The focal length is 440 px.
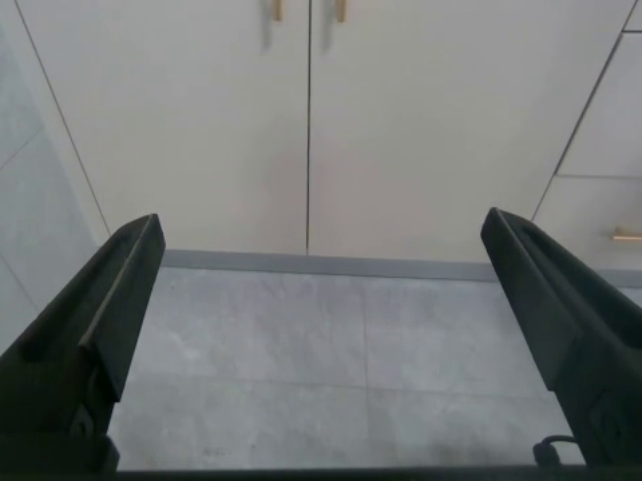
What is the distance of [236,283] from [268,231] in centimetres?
21.0

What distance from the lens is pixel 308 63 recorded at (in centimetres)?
62.3

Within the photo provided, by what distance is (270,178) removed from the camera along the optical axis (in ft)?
2.526

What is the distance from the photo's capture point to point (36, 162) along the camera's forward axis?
2.217 feet

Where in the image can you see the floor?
(294,361)

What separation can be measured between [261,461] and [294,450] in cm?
5.8

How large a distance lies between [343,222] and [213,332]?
1.176 feet

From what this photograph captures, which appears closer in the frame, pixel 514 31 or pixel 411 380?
pixel 514 31

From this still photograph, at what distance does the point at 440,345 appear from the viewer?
89.1 cm

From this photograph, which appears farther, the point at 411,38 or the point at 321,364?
the point at 321,364

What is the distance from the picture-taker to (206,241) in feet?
2.907

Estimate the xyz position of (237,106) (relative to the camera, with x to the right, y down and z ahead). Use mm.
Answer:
(-130, -210, 671)

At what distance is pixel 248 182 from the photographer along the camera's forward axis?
77.8 cm

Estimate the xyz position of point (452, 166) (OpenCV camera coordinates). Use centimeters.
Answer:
(22.1, -12.5, 74.4)

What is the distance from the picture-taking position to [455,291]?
3.289 ft

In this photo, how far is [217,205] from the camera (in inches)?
32.20

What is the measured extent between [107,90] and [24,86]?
12.6cm
